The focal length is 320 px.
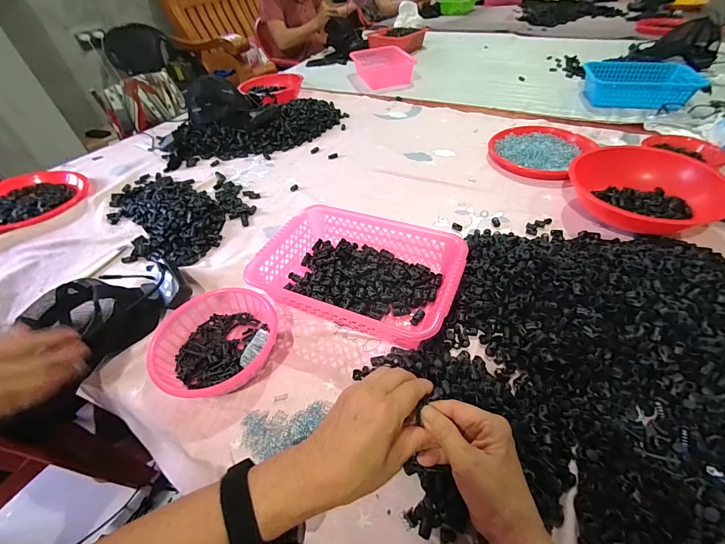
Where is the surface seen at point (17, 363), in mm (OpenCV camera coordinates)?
(-403, 107, 379)

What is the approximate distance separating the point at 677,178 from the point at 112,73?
9.490ft

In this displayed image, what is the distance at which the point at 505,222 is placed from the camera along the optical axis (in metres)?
0.658

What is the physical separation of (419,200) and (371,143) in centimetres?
30.9

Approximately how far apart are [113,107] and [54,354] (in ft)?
4.372

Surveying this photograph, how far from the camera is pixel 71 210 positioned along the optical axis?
0.784 m

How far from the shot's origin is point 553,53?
4.769ft

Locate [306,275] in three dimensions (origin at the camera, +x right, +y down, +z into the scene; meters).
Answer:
(-0.098, 0.006, 0.567)

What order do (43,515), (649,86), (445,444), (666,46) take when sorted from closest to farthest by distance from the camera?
(445,444) < (43,515) < (649,86) < (666,46)

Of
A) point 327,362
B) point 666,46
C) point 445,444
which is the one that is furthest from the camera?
point 666,46

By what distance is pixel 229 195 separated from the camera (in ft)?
2.586

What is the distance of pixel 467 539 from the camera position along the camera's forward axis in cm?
31.7

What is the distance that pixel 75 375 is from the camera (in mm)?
424

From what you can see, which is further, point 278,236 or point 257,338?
point 278,236

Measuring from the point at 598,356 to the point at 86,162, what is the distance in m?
1.341

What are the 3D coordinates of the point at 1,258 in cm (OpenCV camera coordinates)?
(-75.0, -2.8, 67.3)

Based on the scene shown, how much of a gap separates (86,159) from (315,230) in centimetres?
87.7

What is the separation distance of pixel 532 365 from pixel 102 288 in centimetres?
65.4

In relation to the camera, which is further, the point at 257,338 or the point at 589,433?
the point at 257,338

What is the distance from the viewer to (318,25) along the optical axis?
1743 millimetres

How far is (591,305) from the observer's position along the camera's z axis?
424 millimetres

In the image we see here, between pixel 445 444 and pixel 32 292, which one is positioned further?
pixel 32 292

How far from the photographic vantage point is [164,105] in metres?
1.430
